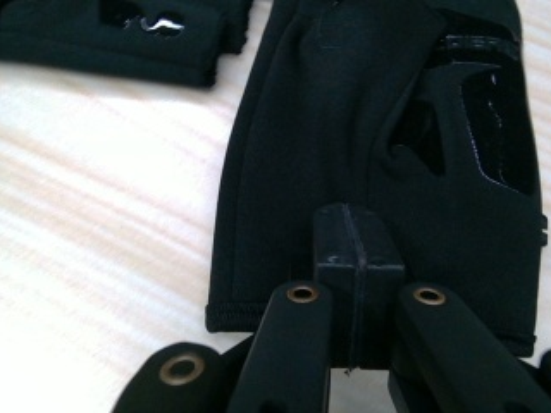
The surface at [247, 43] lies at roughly 14 centimeters from the camera.
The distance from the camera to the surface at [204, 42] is 13 centimeters.
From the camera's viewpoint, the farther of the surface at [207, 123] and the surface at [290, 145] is the surface at [207, 123].
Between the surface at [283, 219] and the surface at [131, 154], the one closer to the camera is the surface at [283, 219].
